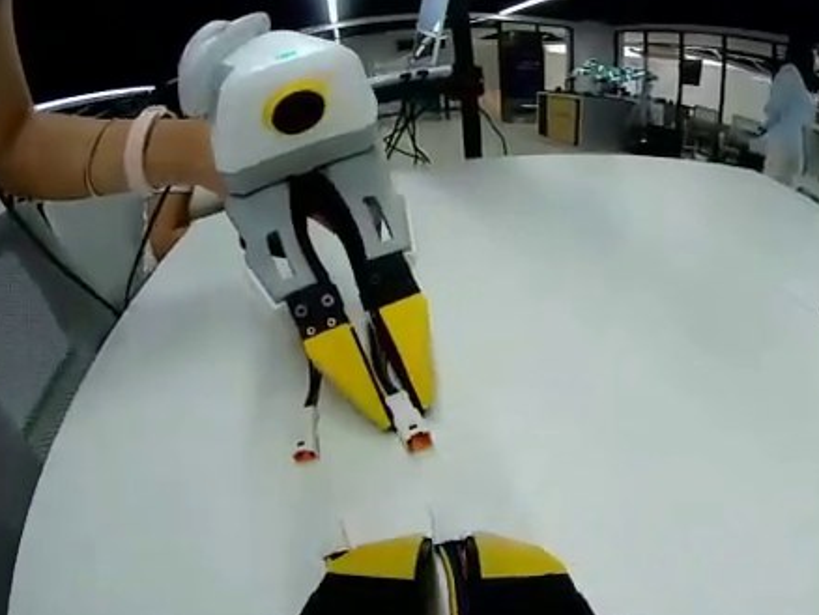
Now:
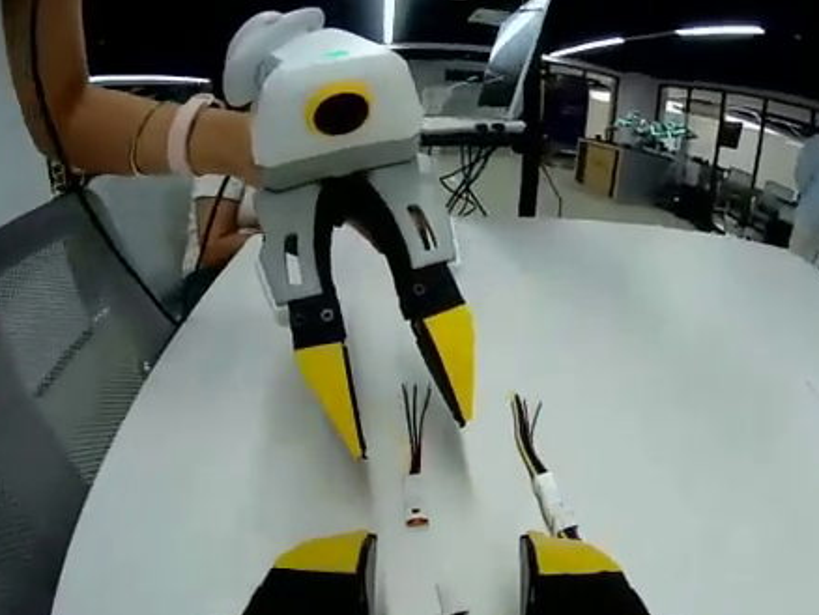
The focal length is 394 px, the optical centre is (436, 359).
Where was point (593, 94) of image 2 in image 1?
[549, 47]
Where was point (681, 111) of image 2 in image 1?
[639, 54]
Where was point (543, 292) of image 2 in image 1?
[474, 223]
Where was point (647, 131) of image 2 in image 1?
[606, 77]
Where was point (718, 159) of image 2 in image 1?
[682, 98]
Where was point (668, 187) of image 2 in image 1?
[634, 130]
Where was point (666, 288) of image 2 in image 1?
[614, 207]
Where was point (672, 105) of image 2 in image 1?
[629, 50]
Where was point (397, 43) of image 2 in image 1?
[343, 21]
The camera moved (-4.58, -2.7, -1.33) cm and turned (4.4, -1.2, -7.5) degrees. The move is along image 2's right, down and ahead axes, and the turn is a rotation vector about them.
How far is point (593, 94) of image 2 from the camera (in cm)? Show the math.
Same point in image 1: (549, 47)
Lens distortion: too large to triangulate
Depth by eye ≈ 455.4 cm
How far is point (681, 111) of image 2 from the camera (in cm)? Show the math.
Same point in image 1: (639, 54)
Lens distortion: too large to triangulate
Depth by eye ≈ 409.9 cm
